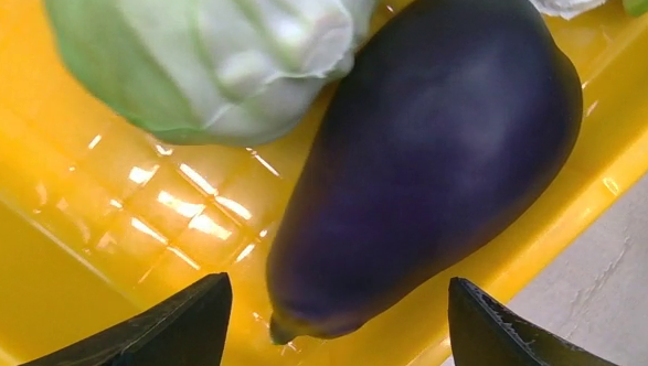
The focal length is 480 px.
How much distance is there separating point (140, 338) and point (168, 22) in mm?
70

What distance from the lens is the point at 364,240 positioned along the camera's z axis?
14.5cm

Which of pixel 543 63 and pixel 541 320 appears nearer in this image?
pixel 543 63

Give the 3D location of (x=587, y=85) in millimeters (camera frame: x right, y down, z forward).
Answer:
(110, -41, 191)

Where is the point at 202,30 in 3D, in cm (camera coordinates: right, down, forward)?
(-2.8, -3.5, 11.5)

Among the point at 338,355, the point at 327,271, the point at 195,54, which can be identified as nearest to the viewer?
the point at 195,54

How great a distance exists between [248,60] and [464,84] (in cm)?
5.7

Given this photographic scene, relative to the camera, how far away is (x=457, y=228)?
13.8 centimetres

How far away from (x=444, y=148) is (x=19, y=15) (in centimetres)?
18.1

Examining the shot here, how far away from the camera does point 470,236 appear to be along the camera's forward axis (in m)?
0.140

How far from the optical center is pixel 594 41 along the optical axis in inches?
7.47

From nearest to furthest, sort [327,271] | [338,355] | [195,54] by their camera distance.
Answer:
[195,54] < [327,271] < [338,355]

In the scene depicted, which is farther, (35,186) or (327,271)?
(35,186)

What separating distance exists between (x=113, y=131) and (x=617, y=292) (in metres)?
0.242

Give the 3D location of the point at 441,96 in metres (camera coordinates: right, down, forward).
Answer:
(0.032, -0.023, 0.129)

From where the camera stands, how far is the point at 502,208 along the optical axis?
13.6 centimetres

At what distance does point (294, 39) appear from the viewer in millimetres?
120

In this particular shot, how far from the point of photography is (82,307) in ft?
0.662

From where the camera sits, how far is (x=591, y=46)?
0.190 meters

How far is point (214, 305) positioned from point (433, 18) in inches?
3.96

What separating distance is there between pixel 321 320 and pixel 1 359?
0.360 feet

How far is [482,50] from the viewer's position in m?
0.126
